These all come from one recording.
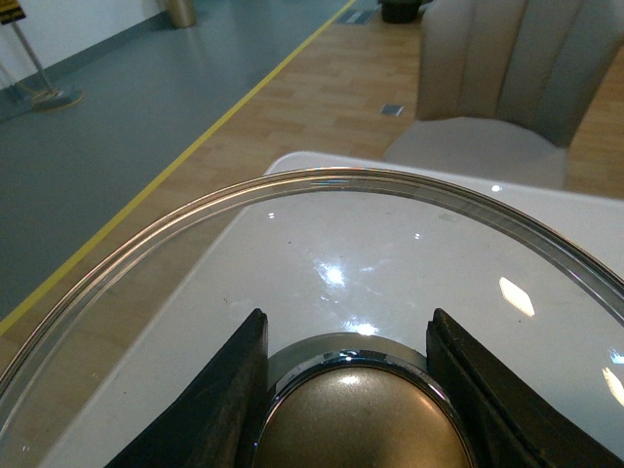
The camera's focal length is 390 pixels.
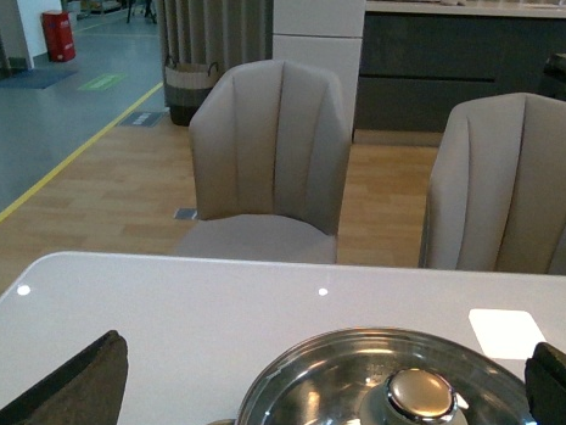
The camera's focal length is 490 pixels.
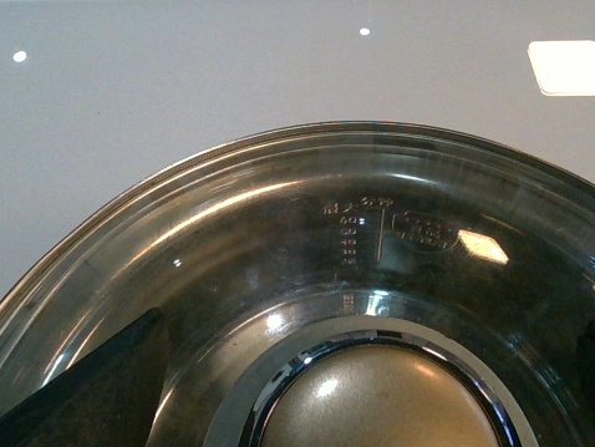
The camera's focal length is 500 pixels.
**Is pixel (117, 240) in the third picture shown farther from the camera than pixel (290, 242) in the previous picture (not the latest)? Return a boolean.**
false

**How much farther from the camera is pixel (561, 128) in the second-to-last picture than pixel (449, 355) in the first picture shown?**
106.3 cm

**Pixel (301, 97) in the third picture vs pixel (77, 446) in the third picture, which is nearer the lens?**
pixel (77, 446) in the third picture

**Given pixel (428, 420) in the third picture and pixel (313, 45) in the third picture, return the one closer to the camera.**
pixel (428, 420) in the third picture

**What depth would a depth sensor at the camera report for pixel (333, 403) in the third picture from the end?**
about 7.4 cm

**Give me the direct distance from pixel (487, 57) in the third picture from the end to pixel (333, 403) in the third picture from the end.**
about 129.1 cm

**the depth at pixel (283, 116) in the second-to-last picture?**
about 147.4 cm

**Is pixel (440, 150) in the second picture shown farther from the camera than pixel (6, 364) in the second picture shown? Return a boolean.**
true

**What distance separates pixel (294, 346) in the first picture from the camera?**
about 8.5 cm

